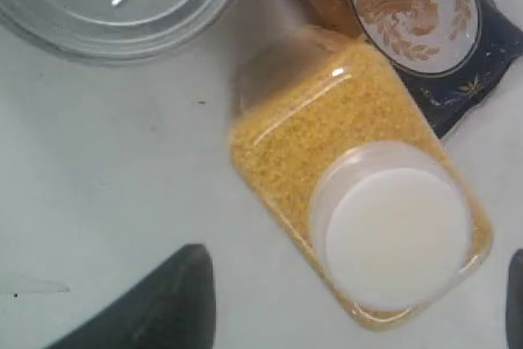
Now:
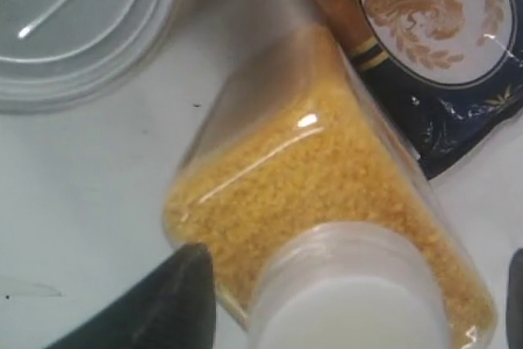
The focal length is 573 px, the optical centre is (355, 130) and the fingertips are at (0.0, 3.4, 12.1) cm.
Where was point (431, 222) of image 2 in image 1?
[441, 152]
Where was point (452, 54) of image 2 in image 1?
[430, 47]
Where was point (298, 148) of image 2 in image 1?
[337, 91]
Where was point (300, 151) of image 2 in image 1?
[339, 94]
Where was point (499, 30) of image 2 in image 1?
[467, 26]
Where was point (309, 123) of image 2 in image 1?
[344, 72]
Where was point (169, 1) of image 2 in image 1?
out of view
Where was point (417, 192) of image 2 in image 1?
[427, 131]
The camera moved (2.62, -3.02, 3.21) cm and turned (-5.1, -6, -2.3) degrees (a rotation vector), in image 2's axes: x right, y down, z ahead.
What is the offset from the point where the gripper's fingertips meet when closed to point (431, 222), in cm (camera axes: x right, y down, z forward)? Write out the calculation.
Match in image 1: (441, 152)
Lens distortion: small
Without the rotation = (441, 152) rotated by (5.1, 6, 2.3) degrees = (504, 106)
Shift in y = 106 − 222 = -116 px
Pixels from centre = 106 − 130 = -24 px
Depth = (focal length × move down − pixels from centre × move ahead) / shift = (573 × (-3.02) − (-24) × 3.21) / (-116) = (-1730.46 − (-77.04)) / (-116) = -1653.42 / (-116) = 14.3 cm
Right of the camera = (x − centre x) × depth / focal length = (431 − 355) × 14.3 / 573 = 1.9 cm
Down from the camera = (y − centre y) × depth / focal length = (222 − 130) × 14.3 / 573 = 2.3 cm
From the fingertips = (right, down, depth) − fingertips = (1.9, 2.3, 14.3) − (0.0, 3.4, 12.1) = (1.9, -1.1, 2.2) cm
Between the fingers? no
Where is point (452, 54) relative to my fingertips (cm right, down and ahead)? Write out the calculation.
Match in image 1: (430, 47)
Lens distortion: small
Without the rotation = (430, 47) rotated by (5.1, 6, 2.3) degrees = (498, -4)
Shift in y = -4 − 54 = -58 px
Pixels from centre = -4 − 130 = -134 px
Depth = (focal length × move down − pixels from centre × move ahead) / shift = (573 × (-3.02) − (-134) × 3.21) / (-58) = (-1730.46 − (-430.14)) / (-58) = -1300.32 / (-58) = 22.4 cm
Right of the camera = (x − centre x) × depth / focal length = (452 − 355) × 22.4 / 573 = 3.8 cm
Down from the camera = (y − centre y) × depth / focal length = (54 − 130) × 22.4 / 573 = -3.0 cm
From the fingertips = (right, down, depth) − fingertips = (3.8, -3.0, 22.4) − (0.0, 3.4, 12.1) = (3.8, -6.4, 10.3) cm
Between the fingers? no
